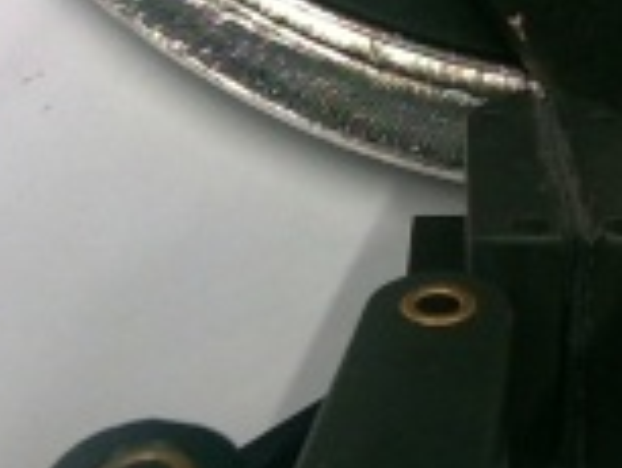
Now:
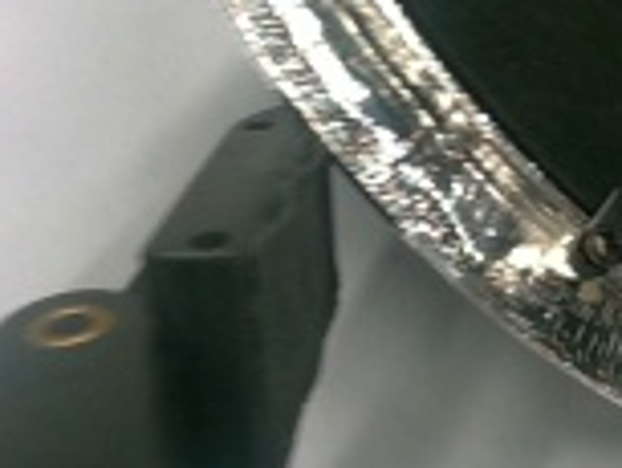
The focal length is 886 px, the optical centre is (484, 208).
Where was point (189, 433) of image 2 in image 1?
on the gripper
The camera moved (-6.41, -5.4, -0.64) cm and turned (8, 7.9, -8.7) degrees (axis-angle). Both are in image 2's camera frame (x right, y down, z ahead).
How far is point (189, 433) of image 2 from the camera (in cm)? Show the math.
Match in image 1: it moves with the camera, so can't triangulate
Estimated depth ≈ 7.1 cm
